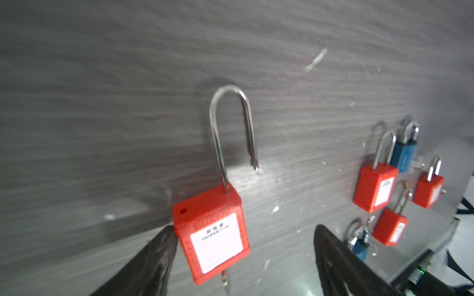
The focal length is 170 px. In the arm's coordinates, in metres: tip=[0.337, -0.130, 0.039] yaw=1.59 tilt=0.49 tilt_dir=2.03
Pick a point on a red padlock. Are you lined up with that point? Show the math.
Red padlock: at (212, 231)
Spot straight below the gripper: (237, 229)
Offset right in the picture ≈ -0.015 m
Offset up in the picture ≈ 0.004 m
Picture right, in the arm's axes = (cos(yaw), sin(yaw)) = (cos(1.59), sin(1.59)) = (-0.019, 1.000)
Picture up, in the arm's axes = (-sin(yaw), cos(yaw)) = (-1.000, -0.019)
Move = offset right × picture right + offset up × picture up = -0.015 × (-0.019, 1.000) + 0.004 × (-1.000, -0.019) = (-0.004, -0.015) m
Goal = tip + move = (0.337, -0.130) + (-0.004, -0.015) = (0.333, -0.145) m
Length of the move = √((-0.004)² + (-0.015)²) = 0.016 m
Lined up (within 0.02 m)? 0.016 < 0.02, so yes
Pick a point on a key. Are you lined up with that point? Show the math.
Key: at (225, 280)
Spot straight below the gripper: (237, 229)
Offset right in the picture ≈ -0.002 m
Offset up in the picture ≈ -0.063 m
Picture right, in the arm's axes = (cos(yaw), sin(yaw)) = (cos(1.59), sin(1.59)) = (-0.019, 1.000)
Picture up, in the arm's axes = (-sin(yaw), cos(yaw)) = (-1.000, -0.019)
Move = offset right × picture right + offset up × picture up = -0.002 × (-0.019, 1.000) + (-0.063) × (-1.000, -0.019) = (0.063, -0.001) m
Goal = tip + move = (0.337, -0.130) + (0.063, -0.001) = (0.400, -0.131) m
Length of the move = √(0.063² + (-0.001)²) = 0.063 m
Lined up (within 0.02 m)? 0.063 ≥ 0.02, so no
